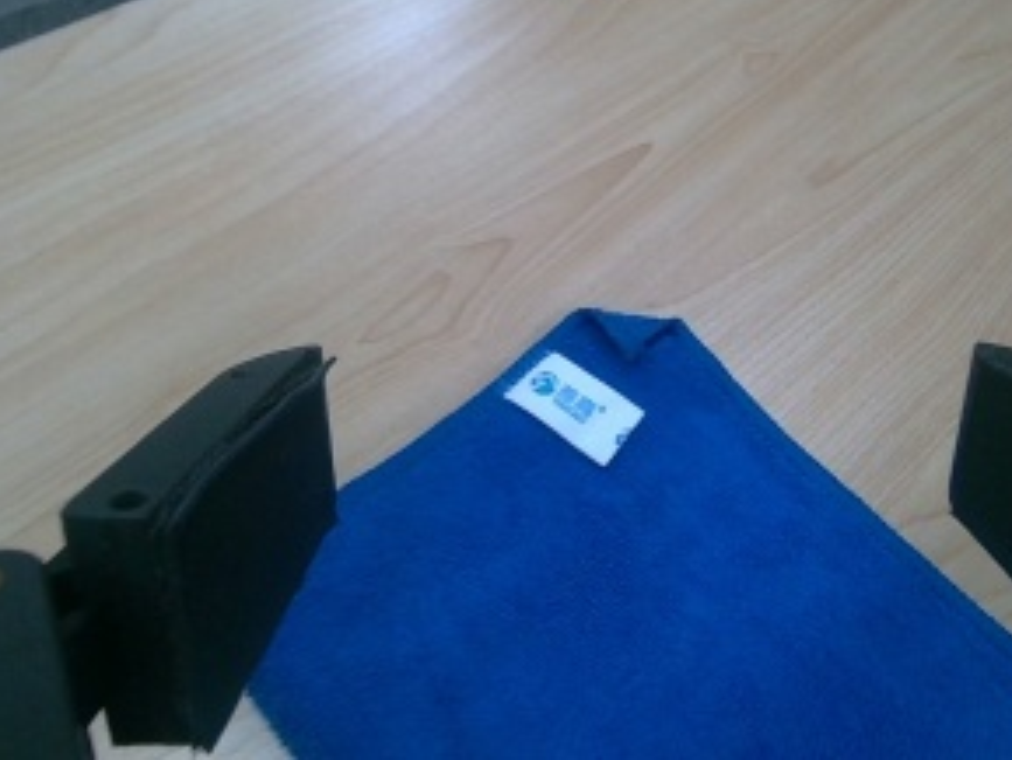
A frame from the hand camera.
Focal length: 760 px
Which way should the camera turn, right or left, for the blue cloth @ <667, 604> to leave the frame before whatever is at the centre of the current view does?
Left.
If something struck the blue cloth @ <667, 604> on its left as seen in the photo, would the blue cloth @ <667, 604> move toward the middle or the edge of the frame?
The edge.
